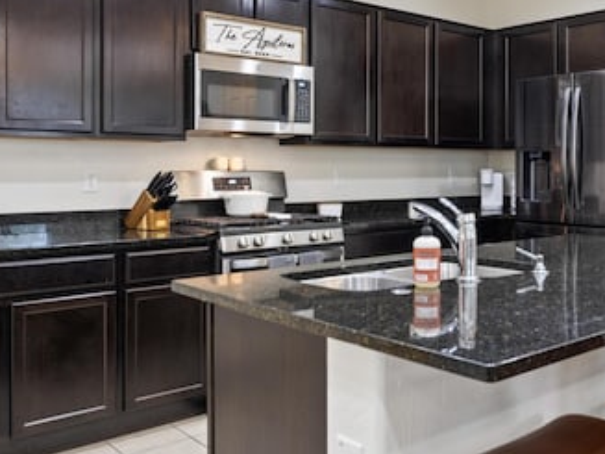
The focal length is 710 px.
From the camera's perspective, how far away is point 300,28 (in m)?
4.34

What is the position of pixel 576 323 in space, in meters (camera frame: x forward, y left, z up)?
(1.38, -0.55, -0.19)

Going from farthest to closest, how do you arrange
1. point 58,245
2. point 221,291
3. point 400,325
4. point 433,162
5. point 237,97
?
point 433,162 > point 237,97 > point 58,245 > point 221,291 > point 400,325

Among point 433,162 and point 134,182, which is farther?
point 433,162

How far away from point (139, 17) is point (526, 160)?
263 cm

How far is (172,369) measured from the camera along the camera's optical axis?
3.58 metres

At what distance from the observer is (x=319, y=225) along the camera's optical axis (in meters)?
4.09

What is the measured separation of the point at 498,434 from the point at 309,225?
250cm

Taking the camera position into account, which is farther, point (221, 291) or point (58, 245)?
point (58, 245)

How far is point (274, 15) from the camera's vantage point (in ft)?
13.9

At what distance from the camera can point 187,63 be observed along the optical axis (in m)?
3.92

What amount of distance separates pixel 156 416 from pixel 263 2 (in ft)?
7.70

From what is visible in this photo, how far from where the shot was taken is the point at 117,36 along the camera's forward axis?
3.71 m

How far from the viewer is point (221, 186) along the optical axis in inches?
172

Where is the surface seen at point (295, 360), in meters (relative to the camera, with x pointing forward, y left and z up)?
(1.72, 0.01, -0.31)

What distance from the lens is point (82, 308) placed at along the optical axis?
3.30m

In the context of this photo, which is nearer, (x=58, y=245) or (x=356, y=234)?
(x=58, y=245)

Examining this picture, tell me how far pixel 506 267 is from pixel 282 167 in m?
2.57

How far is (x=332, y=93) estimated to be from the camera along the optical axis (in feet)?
14.9

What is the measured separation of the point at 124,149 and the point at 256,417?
2563mm

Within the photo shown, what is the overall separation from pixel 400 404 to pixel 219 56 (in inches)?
114

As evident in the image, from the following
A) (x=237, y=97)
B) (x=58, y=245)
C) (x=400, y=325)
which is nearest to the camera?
(x=400, y=325)

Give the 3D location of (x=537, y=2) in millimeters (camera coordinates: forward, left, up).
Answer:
(5310, -1852, 1769)
